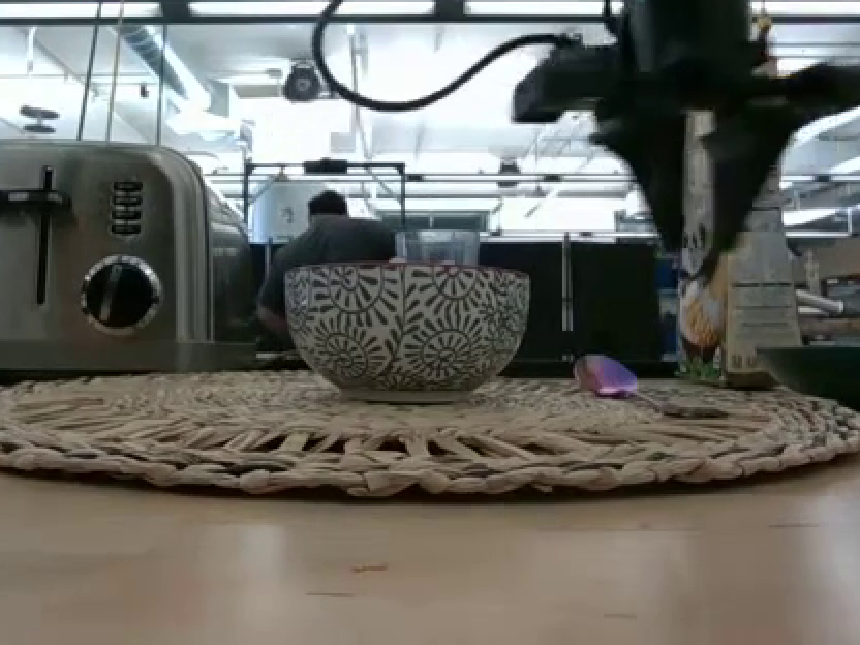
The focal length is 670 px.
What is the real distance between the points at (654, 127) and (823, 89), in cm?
11.0
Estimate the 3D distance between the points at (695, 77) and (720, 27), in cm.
2.8
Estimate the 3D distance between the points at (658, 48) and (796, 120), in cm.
7.4
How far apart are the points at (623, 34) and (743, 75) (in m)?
0.066
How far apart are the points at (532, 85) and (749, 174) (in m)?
0.118
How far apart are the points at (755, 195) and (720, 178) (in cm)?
2.5
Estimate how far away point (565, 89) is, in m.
0.312
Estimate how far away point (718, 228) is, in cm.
35.2
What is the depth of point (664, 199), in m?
0.331
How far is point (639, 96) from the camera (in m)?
0.325
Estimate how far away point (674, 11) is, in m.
0.327
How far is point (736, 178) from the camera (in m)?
0.342
